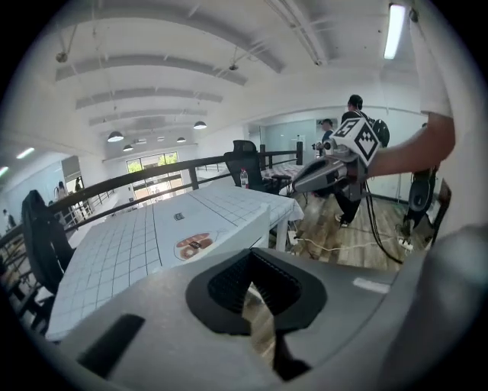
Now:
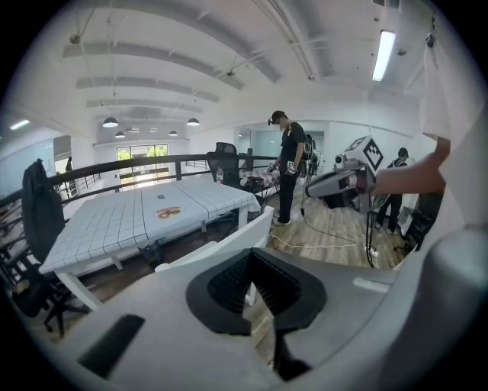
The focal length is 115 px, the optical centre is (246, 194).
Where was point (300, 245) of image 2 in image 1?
[336, 247]
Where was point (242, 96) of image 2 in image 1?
[246, 92]
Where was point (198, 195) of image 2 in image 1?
[227, 210]
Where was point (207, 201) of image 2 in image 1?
[242, 218]
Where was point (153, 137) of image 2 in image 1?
[162, 146]
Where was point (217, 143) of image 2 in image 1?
[234, 142]
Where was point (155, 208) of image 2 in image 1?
[173, 238]
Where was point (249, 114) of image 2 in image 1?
[257, 109]
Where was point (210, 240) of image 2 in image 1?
hidden
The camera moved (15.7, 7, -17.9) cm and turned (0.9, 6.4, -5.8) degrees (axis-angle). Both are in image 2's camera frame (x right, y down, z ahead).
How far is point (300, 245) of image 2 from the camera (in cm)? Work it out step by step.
Same point in image 1: (336, 247)
Lens distortion: too large to triangulate
Depth by eye ~ 135.2 cm
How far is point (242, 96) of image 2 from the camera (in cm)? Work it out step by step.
Same point in image 1: (246, 92)
Lens distortion: too large to triangulate
Depth by eye ~ 352.7 cm
